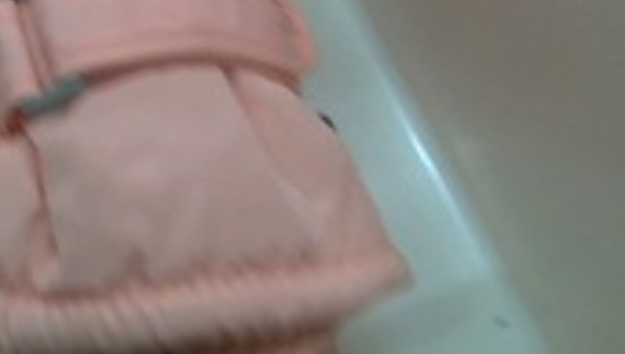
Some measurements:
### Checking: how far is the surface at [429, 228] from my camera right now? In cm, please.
23.0

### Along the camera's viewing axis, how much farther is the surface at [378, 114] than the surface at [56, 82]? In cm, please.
11.1

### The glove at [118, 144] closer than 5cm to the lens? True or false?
false

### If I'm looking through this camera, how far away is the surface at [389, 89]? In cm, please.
24.0

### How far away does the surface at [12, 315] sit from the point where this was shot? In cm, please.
12.4

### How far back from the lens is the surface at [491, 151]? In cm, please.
21.4

